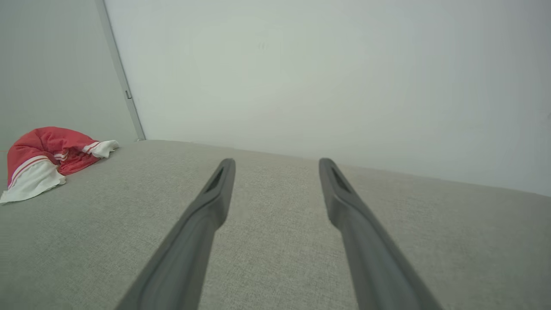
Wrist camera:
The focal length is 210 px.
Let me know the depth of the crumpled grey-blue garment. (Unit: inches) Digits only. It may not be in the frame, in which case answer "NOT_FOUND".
NOT_FOUND
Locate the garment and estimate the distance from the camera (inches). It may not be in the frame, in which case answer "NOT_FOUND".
(47, 157), 18 inches
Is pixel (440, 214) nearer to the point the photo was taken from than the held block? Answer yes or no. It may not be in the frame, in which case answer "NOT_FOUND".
NOT_FOUND
